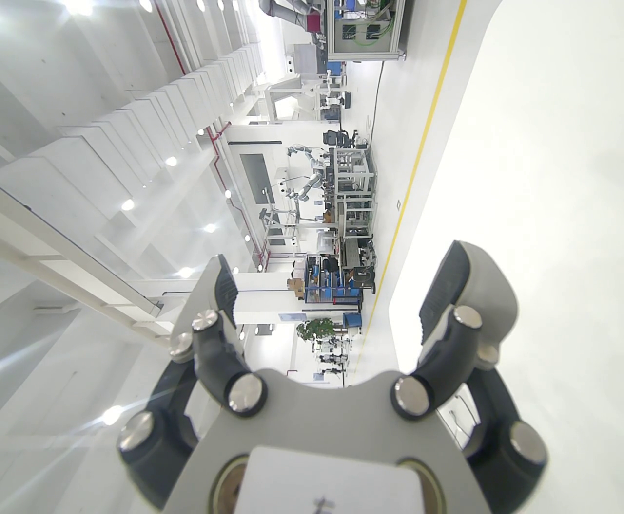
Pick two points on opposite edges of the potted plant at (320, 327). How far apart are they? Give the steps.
Real size ≈ 109.1 cm
Endpoints: (297, 332), (333, 325)
Size in pixels = √((333 - 297)² + (332 - 325)²) = 37 px
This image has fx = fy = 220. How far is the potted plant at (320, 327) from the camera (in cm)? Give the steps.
Distance = focal length × real size / size in pixels = 220 × 109.1 / 37 = 648.7 cm
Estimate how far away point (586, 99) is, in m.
0.214
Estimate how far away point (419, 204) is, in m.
2.284
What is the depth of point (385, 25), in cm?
237.8
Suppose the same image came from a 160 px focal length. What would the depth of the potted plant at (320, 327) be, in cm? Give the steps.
Distance = focal length × real size / size in pixels = 160 × 109.1 / 37 = 471.8 cm
